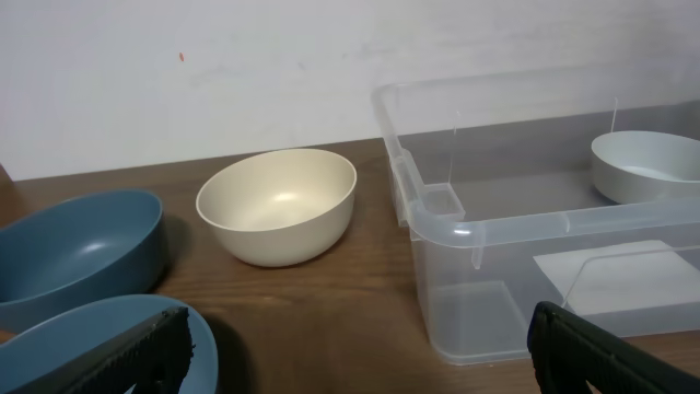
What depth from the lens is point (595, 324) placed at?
0.227m

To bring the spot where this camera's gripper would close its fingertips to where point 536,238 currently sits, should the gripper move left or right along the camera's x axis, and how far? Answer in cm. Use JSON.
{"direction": "right", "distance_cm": 8.9}

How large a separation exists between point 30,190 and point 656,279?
771mm

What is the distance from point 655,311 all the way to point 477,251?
14.1cm

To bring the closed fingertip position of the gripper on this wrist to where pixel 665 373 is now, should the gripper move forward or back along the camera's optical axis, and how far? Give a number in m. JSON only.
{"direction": "back", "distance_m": 0.039}

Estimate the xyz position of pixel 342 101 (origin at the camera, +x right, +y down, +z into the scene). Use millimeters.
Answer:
(-14, -153, 565)

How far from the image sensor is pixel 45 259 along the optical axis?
0.364m

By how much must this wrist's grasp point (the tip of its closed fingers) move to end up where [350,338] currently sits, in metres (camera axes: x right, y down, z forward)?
(0.000, 0.076, 0.180)

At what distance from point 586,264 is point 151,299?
0.915 ft

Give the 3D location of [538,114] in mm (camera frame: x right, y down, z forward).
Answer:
(213, -95, 402)

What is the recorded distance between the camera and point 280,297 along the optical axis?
1.042 feet

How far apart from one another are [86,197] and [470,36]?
1.774 ft

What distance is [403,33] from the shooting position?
20.29 inches

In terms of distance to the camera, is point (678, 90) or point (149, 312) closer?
point (149, 312)

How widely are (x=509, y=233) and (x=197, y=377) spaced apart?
21.4 centimetres

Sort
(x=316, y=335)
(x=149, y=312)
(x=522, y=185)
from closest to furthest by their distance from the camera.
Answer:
(x=149, y=312), (x=316, y=335), (x=522, y=185)

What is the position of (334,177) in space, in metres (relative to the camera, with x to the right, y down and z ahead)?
(-0.020, -0.022, 0.399)

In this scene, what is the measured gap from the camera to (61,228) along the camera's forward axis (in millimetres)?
376

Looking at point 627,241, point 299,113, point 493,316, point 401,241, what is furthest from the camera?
point 299,113

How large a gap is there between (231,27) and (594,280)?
0.520 meters

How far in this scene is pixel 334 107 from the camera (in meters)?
0.571

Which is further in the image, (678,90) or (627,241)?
(678,90)

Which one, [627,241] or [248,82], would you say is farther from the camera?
[248,82]

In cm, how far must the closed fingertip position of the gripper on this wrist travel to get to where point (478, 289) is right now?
13.2

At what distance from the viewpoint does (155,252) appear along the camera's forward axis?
32.8cm

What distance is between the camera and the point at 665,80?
39.7cm

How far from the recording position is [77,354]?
249mm
